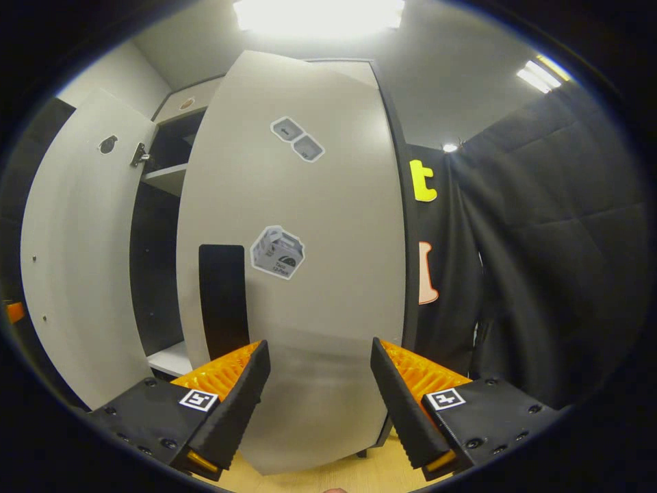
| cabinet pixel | (155, 267) |
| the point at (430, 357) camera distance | 85.5 centimeters. |
